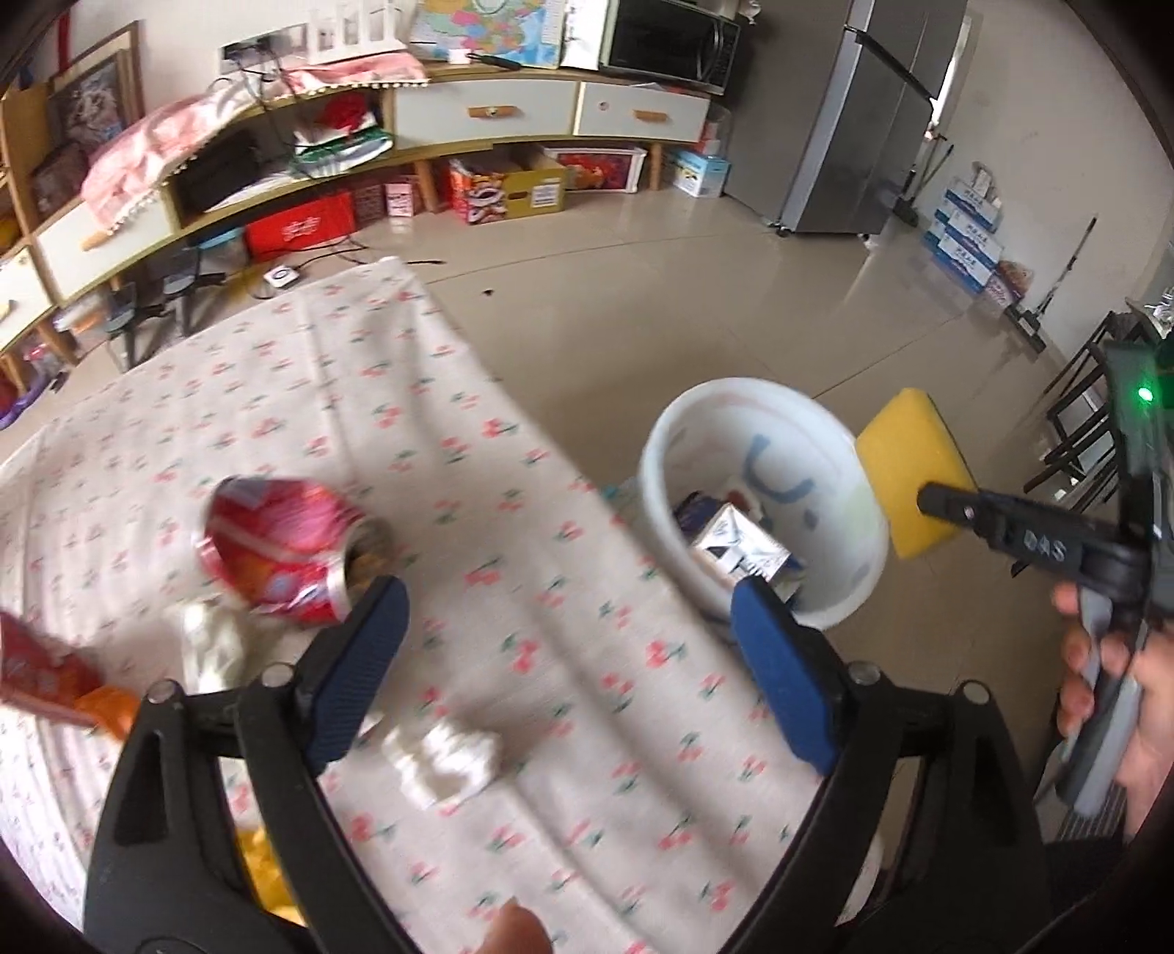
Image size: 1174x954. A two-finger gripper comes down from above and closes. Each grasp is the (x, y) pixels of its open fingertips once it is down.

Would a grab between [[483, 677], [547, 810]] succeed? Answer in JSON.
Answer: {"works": false, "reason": "slips"}

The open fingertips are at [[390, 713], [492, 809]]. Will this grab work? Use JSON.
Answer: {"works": true}

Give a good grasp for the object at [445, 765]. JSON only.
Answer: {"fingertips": [[431, 700], [474, 821]]}

